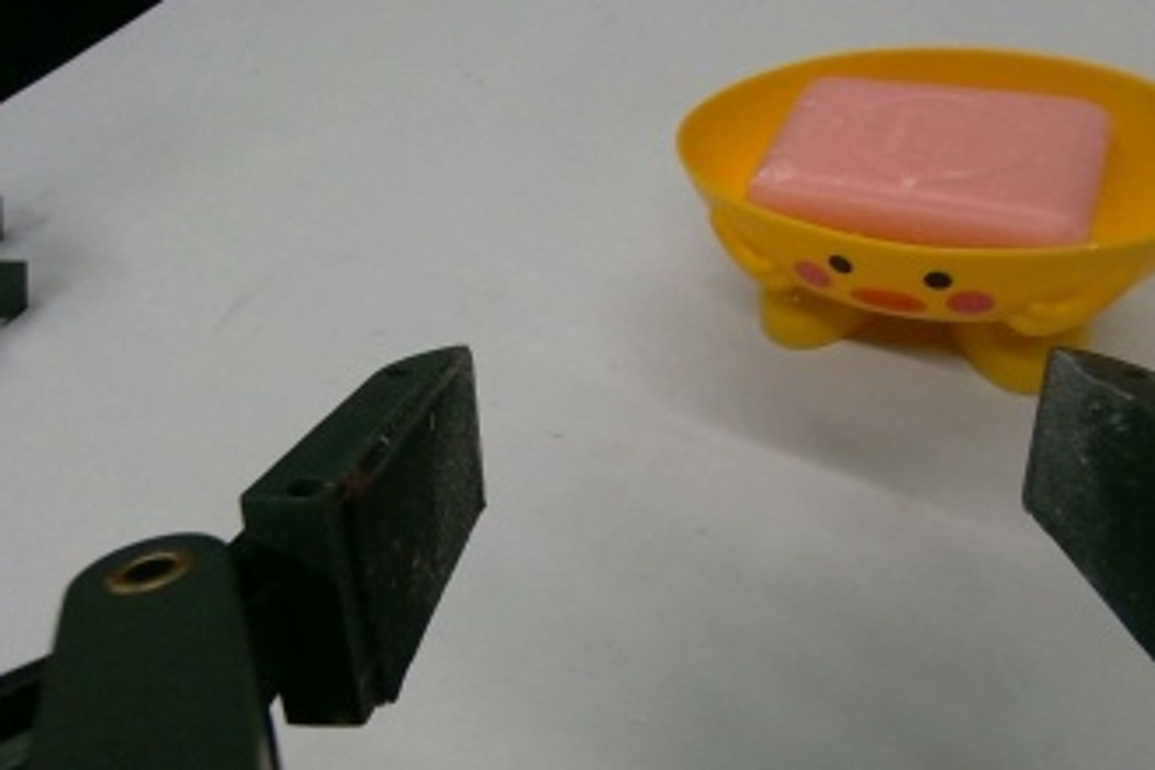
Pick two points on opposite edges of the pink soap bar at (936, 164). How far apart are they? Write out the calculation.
Physical size ≈ 7.4 cm
Edges: (767, 150), (1102, 179)
Size in pixels = √((1102 − 767)² + (179 − 150)²) = 336 px
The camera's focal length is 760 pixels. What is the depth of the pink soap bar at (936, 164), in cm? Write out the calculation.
Depth = focal length × physical size ÷ size in pixels = 760 × 7.4 ÷ 336 = 16.7 cm
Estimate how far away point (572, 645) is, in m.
0.177
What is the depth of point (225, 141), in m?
0.369
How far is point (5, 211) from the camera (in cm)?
37.2
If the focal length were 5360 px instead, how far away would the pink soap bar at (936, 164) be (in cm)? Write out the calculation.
Depth = focal length × physical size ÷ size in pixels = 5360 × 7.4 ÷ 336 = 118.0 cm
